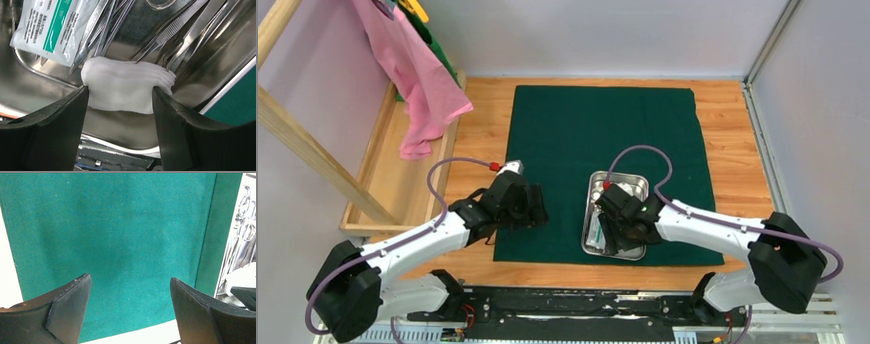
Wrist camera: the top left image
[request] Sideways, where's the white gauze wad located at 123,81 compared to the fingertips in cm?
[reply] 0.4 cm right.
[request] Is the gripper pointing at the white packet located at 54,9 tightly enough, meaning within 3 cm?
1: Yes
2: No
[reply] 2
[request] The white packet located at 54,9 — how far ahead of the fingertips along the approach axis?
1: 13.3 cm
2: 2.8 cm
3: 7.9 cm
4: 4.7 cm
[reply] 2
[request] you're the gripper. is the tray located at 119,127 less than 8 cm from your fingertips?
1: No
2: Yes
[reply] 2
